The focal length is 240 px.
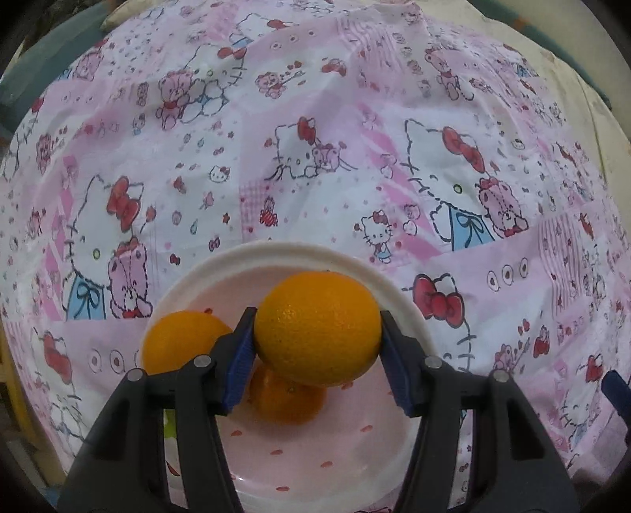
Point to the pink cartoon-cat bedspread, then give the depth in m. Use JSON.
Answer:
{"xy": [315, 138], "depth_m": 0.186}

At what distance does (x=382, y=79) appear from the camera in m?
0.216

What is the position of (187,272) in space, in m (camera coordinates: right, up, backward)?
(-0.083, -0.012, -0.140)

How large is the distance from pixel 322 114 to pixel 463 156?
0.466 ft

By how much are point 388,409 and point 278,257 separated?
0.417 feet

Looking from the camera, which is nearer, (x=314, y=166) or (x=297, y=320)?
(x=297, y=320)

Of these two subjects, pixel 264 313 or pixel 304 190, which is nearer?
pixel 264 313

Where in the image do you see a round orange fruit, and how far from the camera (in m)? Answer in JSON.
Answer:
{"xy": [317, 327], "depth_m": 0.090}

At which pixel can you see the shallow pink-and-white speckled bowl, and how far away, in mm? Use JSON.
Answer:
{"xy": [315, 254], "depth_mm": 150}

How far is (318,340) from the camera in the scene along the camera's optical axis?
89mm

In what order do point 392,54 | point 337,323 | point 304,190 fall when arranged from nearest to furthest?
point 337,323 → point 304,190 → point 392,54

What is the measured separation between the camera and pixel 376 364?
148 millimetres

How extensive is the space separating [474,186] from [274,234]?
0.183 meters

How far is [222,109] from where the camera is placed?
19.0cm

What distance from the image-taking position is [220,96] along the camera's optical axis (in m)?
0.197

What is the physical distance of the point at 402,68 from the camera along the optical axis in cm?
21.4

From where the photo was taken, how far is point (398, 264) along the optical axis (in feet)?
0.548

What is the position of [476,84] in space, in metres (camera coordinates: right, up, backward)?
(0.237, 0.251, -0.235)

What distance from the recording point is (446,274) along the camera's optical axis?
0.162 meters

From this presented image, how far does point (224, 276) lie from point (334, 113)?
166mm
